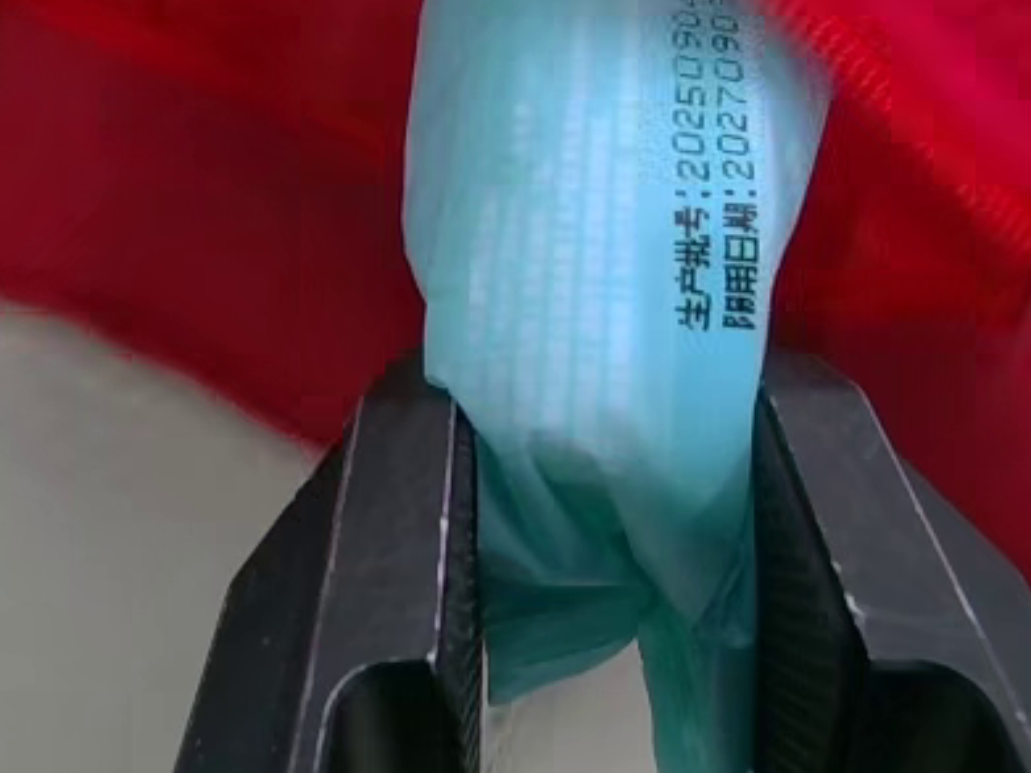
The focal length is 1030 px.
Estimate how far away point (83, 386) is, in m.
0.13
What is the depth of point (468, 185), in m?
0.08
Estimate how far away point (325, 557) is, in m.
0.06
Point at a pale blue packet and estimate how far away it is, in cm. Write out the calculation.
Pixel: (615, 204)
Edges: (424, 347), (760, 382)
Span in the image = √((760 − 424)² + (382 − 347)²) = 338 px
Physical span ≈ 2.4 cm
Depth = focal length × physical span / span in the image = 1030 × 2.4 / 338 = 7.3 cm
